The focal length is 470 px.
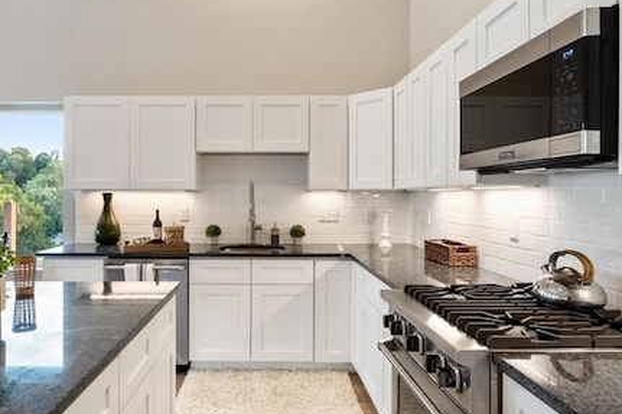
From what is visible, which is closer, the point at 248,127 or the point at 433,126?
the point at 433,126

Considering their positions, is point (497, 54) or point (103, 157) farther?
point (103, 157)

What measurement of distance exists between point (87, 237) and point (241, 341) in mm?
1713

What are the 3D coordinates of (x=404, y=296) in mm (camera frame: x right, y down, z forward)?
(398, 387, 2081)

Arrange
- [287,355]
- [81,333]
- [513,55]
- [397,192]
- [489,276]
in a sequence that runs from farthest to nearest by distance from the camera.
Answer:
[397,192]
[287,355]
[489,276]
[513,55]
[81,333]

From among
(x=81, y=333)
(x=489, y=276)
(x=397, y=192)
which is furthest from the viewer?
(x=397, y=192)

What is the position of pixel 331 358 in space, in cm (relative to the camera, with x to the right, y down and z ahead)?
(14, 114, 357)

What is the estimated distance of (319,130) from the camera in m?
3.84

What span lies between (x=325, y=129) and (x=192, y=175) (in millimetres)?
1150

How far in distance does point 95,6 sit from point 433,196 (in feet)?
11.1

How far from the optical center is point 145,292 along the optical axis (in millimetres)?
1992

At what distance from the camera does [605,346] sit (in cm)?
137

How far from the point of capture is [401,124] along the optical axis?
3.28 metres

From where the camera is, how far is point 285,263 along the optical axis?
354cm

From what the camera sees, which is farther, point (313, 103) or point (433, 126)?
point (313, 103)

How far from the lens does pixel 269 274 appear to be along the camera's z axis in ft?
11.5

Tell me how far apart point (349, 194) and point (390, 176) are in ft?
2.69

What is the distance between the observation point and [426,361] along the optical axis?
1632mm

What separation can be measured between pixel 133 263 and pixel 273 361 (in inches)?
50.8

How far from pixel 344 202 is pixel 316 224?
312mm

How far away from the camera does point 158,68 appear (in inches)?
160

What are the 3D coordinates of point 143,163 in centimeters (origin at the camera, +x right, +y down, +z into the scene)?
(-137, -35, 368)

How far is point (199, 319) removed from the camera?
347 centimetres
